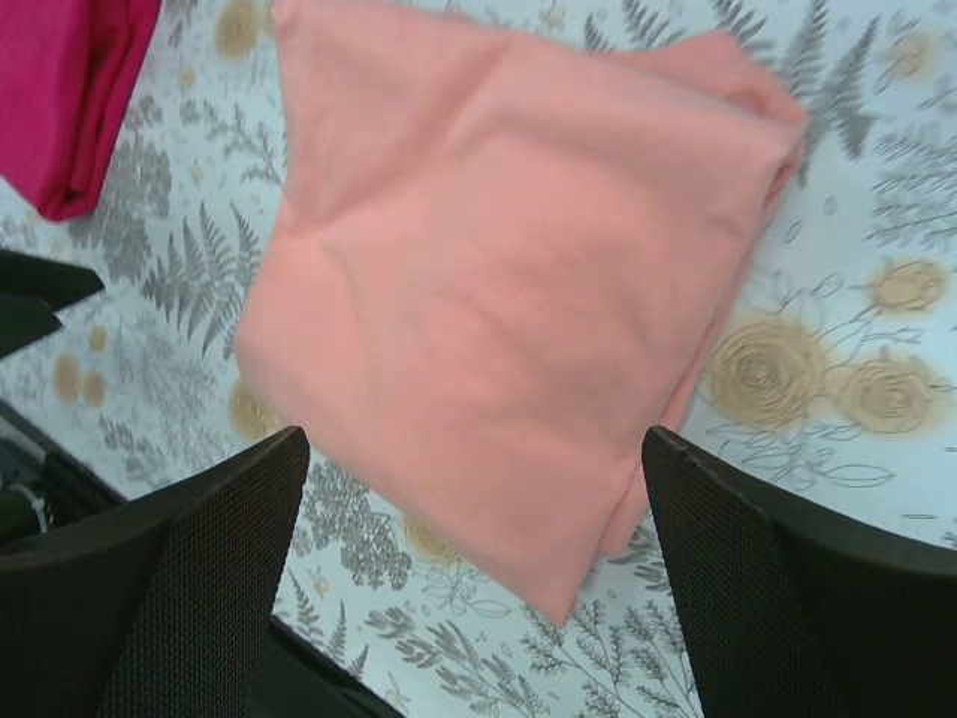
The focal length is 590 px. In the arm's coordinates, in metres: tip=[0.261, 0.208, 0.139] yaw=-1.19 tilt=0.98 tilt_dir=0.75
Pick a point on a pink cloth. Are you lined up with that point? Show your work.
Pink cloth: at (506, 262)
Where the gripper would land if lowered vertically: (592, 417)
Offset right in the picture ~ -0.030 m
Offset up in the picture ~ 0.063 m
Picture right, in the arm's axes = (cos(yaw), sin(yaw)) = (cos(-1.19), sin(-1.19)) = (0.372, -0.928)
Picture up, in the arm's axes = (-sin(yaw), cos(yaw)) = (0.928, 0.372)
Move = offset right * picture right + offset up * picture up = -0.030 * (0.372, -0.928) + 0.063 * (0.928, 0.372) = (0.047, 0.051) m
New position = tip + move = (0.261, 0.208) + (0.047, 0.051) = (0.308, 0.259) m
Length of the move = sqrt(0.047**2 + 0.051**2) = 0.069 m
Lined up (within 0.02 m)? 0.069 >= 0.02, so no
